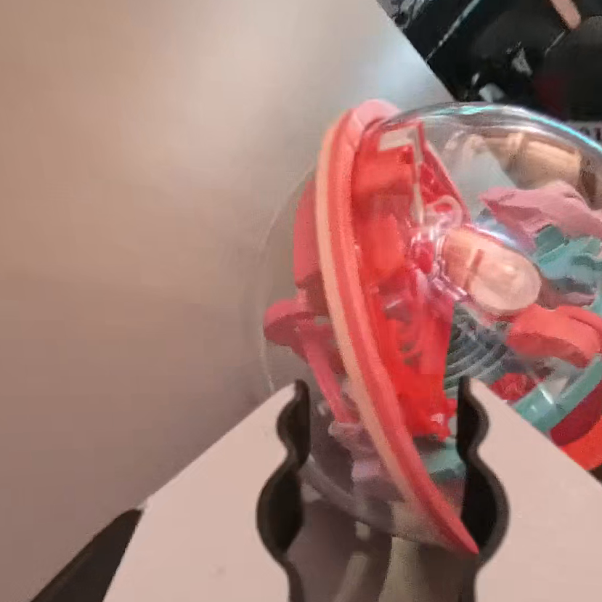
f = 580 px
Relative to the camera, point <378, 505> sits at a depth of 15 cm.
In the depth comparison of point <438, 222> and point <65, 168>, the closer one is point <438, 222>.
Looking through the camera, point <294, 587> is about 7 cm away.
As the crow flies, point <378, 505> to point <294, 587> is 8 cm.
